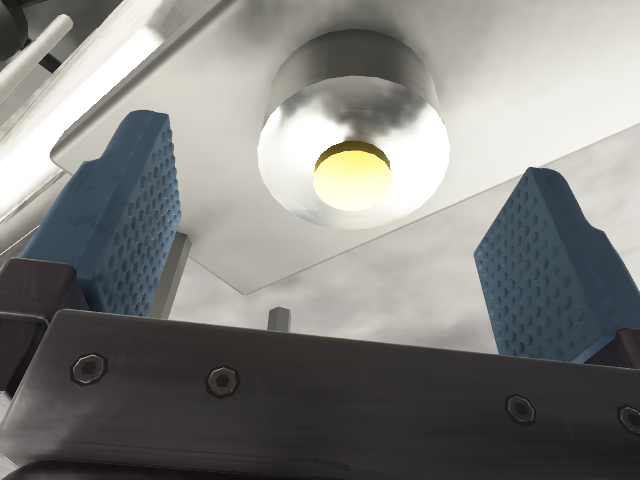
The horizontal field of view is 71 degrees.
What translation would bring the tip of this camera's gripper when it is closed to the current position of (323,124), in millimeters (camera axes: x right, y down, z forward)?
(-5, -24, 17)

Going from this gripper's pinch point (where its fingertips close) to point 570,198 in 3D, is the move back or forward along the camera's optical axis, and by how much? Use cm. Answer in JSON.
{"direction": "back", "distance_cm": 1.8}

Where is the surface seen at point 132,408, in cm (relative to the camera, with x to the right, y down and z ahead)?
(-2.4, 2.2, 5.7)

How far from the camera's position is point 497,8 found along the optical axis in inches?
6.09

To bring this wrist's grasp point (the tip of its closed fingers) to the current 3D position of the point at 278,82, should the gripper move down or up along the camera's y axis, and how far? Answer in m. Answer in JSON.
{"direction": "up", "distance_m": 0.044}

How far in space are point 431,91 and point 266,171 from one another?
66 millimetres

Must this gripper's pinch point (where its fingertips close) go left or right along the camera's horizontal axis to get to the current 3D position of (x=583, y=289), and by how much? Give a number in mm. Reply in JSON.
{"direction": "right", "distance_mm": 49}

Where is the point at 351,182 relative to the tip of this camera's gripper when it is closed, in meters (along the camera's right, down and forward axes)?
(0.005, -0.006, 0.026)

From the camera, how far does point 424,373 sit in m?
0.067

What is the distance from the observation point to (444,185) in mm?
215

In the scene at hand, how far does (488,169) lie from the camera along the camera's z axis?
207 mm

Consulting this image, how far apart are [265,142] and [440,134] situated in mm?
61

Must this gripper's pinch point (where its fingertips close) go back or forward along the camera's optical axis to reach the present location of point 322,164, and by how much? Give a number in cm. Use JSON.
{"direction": "forward", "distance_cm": 2.2}

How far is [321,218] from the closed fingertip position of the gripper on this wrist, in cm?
5.1

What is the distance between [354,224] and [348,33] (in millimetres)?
72

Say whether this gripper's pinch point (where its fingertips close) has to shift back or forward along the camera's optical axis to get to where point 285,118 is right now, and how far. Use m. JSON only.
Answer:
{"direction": "forward", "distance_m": 0.018}

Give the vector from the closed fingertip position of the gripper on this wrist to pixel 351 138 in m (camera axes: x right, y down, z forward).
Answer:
(0.004, -0.021, 0.020)

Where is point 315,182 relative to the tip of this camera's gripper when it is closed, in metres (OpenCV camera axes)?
(-0.008, -0.007, 0.028)

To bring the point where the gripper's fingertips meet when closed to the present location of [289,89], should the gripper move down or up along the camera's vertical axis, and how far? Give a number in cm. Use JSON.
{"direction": "up", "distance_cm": 3.6}

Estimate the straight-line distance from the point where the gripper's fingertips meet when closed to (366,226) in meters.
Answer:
0.059
